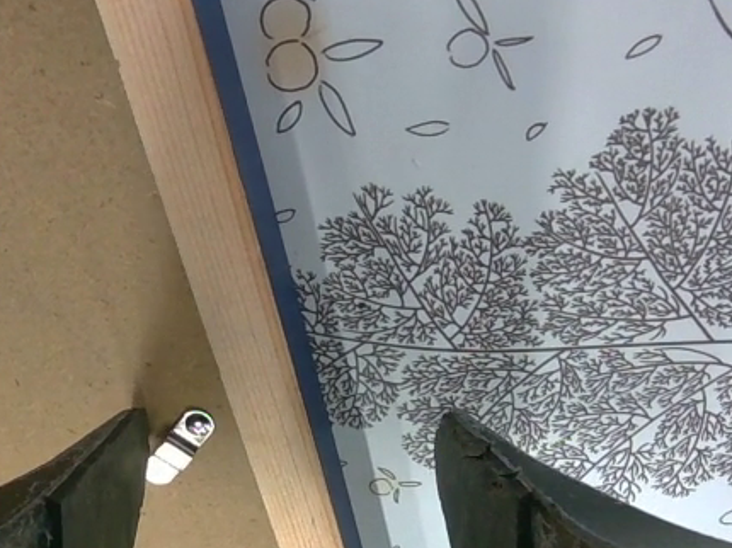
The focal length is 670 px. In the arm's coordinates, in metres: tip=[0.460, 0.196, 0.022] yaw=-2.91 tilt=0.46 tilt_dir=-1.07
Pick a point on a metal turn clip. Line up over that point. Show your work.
Metal turn clip: at (179, 446)
Spot straight below the gripper: (288, 426)
Gap right in the image ≈ -0.025 m
Gap up in the image ≈ -0.006 m
Image right, in the arm's axes = (cos(yaw), sin(yaw)) = (cos(-2.91), sin(-2.91)) = (-0.973, -0.230)
Image up, in the arm's axes = (-sin(yaw), cos(yaw)) = (0.230, -0.973)
Move = gap right × image right + gap up × image up = -0.025 × (-0.973, -0.230) + (-0.006) × (0.230, -0.973) = (0.023, 0.012) m
New position = tip + move = (0.460, 0.196) + (0.023, 0.012) = (0.483, 0.208) m
Distance to move = √(0.023² + 0.012²) = 0.026 m
Lined up before moving (within 0.02 m)? 0.026 ≥ 0.02, so no
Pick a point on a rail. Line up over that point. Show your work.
Rail: at (191, 159)
Spot straight below the gripper: (288, 426)
Gap right in the image ≈ -0.014 m
Gap up in the image ≈ 0.060 m
Image right, in the arm's axes = (cos(yaw), sin(yaw)) = (cos(-2.91), sin(-2.91)) = (-0.973, -0.230)
Image up, in the arm's axes = (-sin(yaw), cos(yaw)) = (0.230, -0.973)
Move = gap right × image right + gap up × image up = -0.014 × (-0.973, -0.230) + 0.060 × (0.230, -0.973) = (0.027, -0.055) m
New position = tip + move = (0.460, 0.196) + (0.027, -0.055) = (0.487, 0.141) m
Distance to move = √(0.027² + (-0.055)²) = 0.061 m
Lined up before moving (within 0.02 m)? 0.061 ≥ 0.02, so no
